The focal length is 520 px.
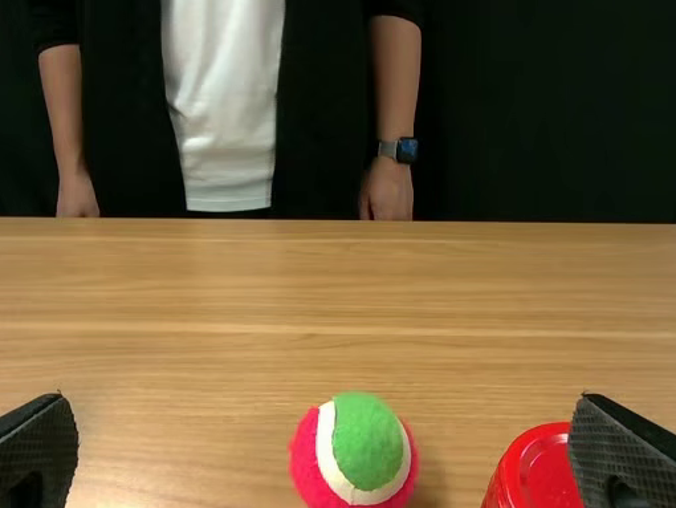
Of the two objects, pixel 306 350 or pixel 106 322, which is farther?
pixel 106 322

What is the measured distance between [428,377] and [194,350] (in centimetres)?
18.5

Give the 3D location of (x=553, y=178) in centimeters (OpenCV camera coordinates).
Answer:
(34.1, -12.1, 82.2)

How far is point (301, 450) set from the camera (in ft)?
0.851

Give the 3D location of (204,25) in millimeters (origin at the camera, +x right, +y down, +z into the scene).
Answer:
(-158, -270, 593)

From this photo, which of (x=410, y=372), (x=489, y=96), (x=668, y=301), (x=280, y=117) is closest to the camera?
(x=410, y=372)

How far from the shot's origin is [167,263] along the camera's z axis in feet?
1.792

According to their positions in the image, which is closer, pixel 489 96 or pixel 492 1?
pixel 492 1

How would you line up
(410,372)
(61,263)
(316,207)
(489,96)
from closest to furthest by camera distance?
(410,372) < (61,263) < (316,207) < (489,96)

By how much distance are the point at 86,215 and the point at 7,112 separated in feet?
0.678

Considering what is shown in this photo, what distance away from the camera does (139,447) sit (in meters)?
0.323

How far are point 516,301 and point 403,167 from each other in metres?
0.305

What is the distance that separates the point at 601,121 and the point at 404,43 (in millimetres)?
336

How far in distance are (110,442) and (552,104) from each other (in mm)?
730

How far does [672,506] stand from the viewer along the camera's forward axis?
0.070 m

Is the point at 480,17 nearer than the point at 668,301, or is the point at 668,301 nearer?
the point at 668,301

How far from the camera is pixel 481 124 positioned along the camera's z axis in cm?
78.4

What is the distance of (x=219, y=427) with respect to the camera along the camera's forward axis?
338 mm

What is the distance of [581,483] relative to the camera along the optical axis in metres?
0.093

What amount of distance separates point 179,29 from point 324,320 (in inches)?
15.61

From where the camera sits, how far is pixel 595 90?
75.9 cm

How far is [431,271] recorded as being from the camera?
0.530 m

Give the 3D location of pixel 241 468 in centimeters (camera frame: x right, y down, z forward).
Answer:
(-5.8, 12.8, 30.9)
